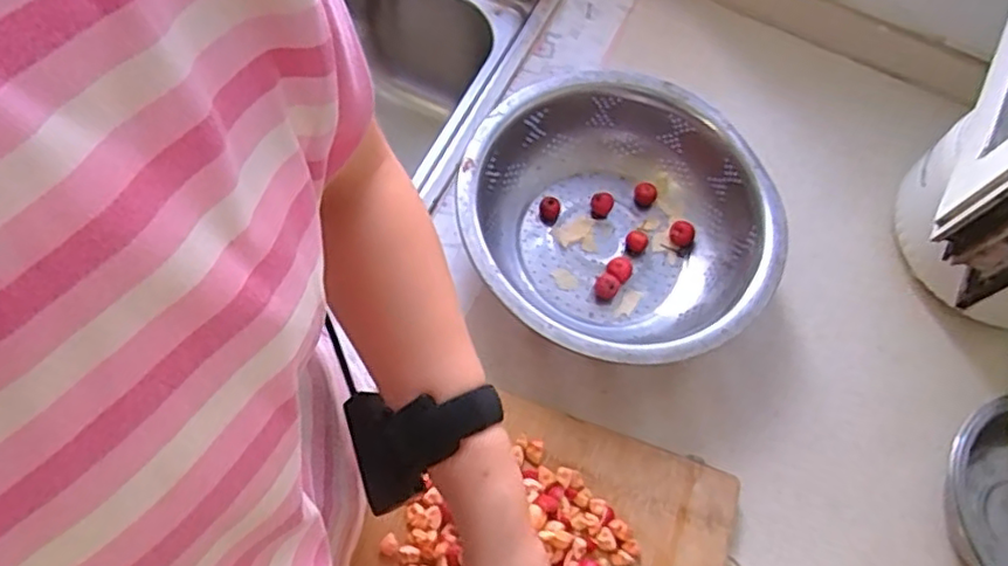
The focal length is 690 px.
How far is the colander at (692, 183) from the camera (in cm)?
60.3
